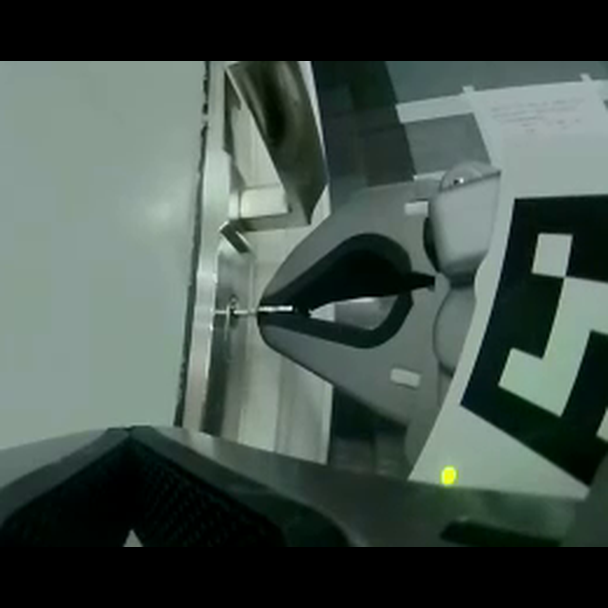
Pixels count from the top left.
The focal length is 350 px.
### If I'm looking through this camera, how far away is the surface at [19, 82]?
6.9 cm

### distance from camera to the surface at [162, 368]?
15.7 cm

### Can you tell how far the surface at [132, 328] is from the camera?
13.2 cm

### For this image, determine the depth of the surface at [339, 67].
78.4 cm

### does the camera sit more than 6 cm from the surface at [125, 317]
yes

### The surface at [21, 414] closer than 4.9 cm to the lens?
no

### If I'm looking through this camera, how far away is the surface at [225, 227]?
19.8 cm

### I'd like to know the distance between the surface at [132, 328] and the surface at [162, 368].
3.2 cm

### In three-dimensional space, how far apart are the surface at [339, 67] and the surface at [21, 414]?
93.8 cm

